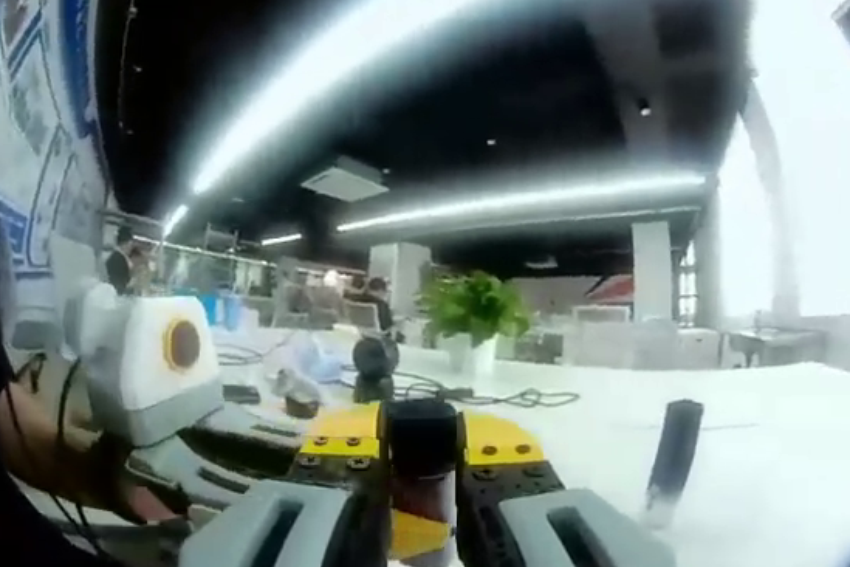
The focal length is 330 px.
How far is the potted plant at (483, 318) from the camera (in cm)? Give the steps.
Actual size ≈ 26.2 cm
Opposite edges: (437, 334), (523, 305)
Size in the image = sqrt((523 - 437)^2 + (334 - 305)^2) = 91 px
Distance = focal length * actual size / size in the image = 330 * 26.2 / 91 = 95.0 cm
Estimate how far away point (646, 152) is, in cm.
278.0
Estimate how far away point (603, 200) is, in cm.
383.8
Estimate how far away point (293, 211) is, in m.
5.106
